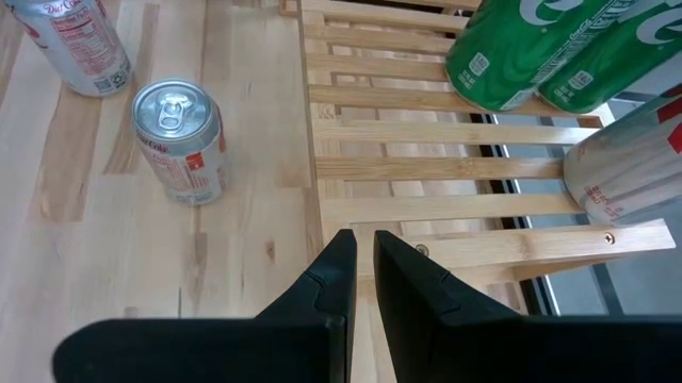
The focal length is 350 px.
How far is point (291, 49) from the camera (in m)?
0.450
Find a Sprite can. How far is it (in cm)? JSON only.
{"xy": [524, 35], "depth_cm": 18.8}
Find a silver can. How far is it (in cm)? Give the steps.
Pixel: (176, 113)
Endpoints: (142, 150), (222, 134)
Apparent size = sqrt((222 - 142)**2 + (150 - 134)**2) = 82 px
True size ~ 5.8 cm
Depth = focal length * true size / apparent size = 350 * 5.8 / 82 = 24.8 cm
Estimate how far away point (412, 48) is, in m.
0.261
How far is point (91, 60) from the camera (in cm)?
31.8
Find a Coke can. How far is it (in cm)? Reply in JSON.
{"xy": [623, 164], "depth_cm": 19.8}
